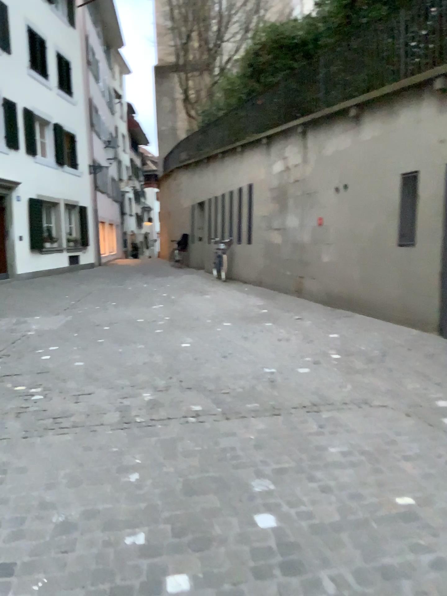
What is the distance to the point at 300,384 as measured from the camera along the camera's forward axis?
4328 millimetres

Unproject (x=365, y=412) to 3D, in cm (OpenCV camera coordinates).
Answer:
(103, 87, 355)

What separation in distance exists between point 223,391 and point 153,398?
1.96 feet

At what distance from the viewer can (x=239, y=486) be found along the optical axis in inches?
101

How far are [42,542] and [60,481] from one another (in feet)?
1.89

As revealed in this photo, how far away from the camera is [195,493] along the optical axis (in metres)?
2.53

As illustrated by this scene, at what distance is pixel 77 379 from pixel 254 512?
2.94 metres

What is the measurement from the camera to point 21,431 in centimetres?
358

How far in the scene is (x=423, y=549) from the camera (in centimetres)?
201

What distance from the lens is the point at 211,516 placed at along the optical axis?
2311mm

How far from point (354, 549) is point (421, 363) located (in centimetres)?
311

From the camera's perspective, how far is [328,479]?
8.52 ft

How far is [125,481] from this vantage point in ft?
8.87

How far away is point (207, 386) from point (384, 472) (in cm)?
201

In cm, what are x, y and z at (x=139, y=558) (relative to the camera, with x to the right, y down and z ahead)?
(-34, 111, 205)

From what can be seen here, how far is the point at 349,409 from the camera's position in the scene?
3.62 meters

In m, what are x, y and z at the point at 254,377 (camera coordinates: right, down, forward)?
(0.29, 0.80, 4.60)
